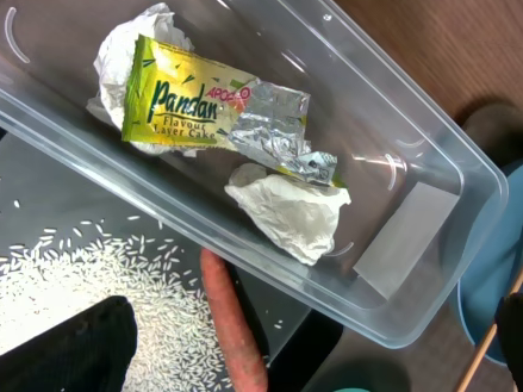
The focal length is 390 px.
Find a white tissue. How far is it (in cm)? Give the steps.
Position in the image: (291, 206)
Edge pixels: (225, 190), (334, 229)
Size in the image = √((334 - 225)² + (229 - 190)²) = 116 px
Real size ≈ 8.0 cm
Distance = focal length × real size / size in the image = 390 × 8.0 / 116 = 26.9 cm
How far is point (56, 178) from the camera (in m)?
0.244
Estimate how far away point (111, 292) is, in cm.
26.6
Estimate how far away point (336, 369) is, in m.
0.344
